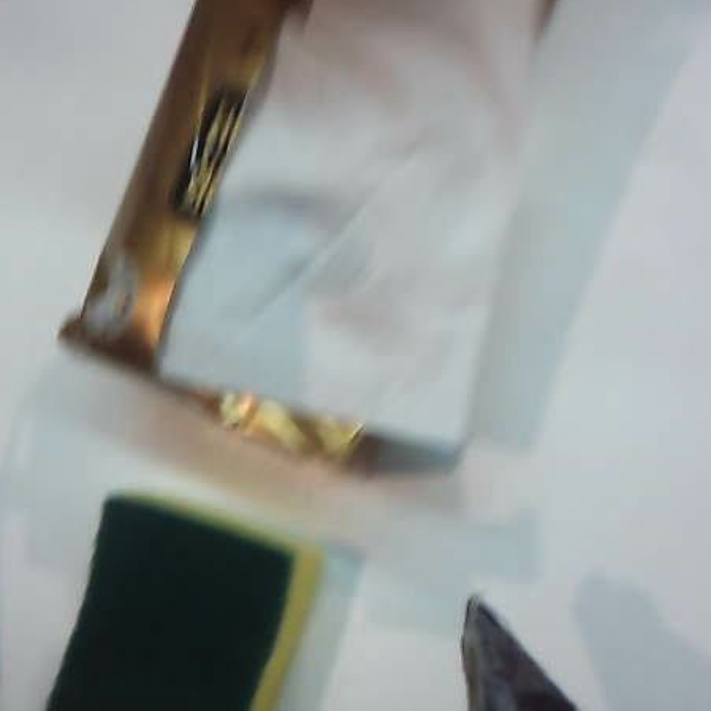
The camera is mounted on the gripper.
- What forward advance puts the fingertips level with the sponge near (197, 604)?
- About 8 centimetres
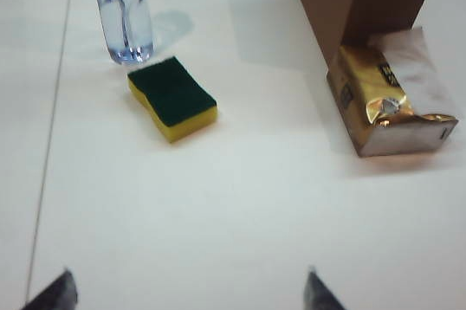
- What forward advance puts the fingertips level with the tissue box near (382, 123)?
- About 31 centimetres
